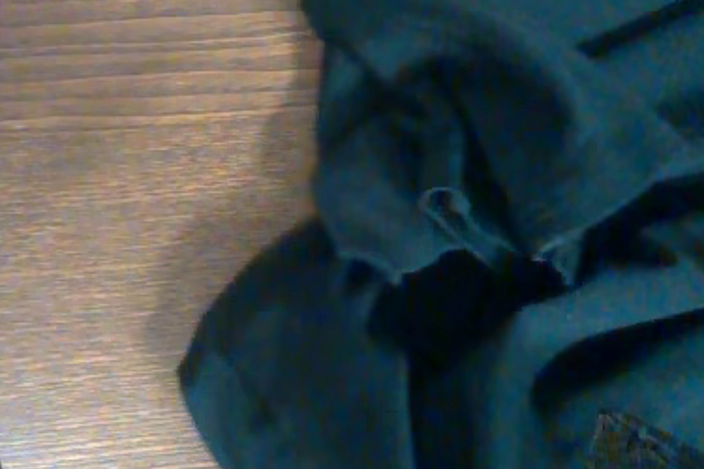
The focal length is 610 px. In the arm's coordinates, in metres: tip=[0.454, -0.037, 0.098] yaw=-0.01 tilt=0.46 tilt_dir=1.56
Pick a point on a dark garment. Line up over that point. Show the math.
Dark garment: pixel (453, 295)
Spot straight below the gripper: (295, 350)
Error right in the picture ≈ 0.045 m
Error up in the picture ≈ 0.015 m
Picture right, in the arm's axes = (cos(yaw), sin(yaw)) = (cos(-0.01), sin(-0.01)) = (1.000, -0.010)
Picture up, in the arm's axes = (-sin(yaw), cos(yaw)) = (0.010, 1.000)
Move = error right × picture right + error up × picture up = 0.045 × (1.000, -0.010) + 0.015 × (0.010, 1.000) = (0.045, 0.015) m
New position = tip + move = (0.454, -0.037) + (0.045, 0.015) = (0.499, -0.022) m
Distance to move = √(0.045² + 0.015²) = 0.047 m
Lined up to begin with (within 0.02 m)? 0.047 ≥ 0.02, so no
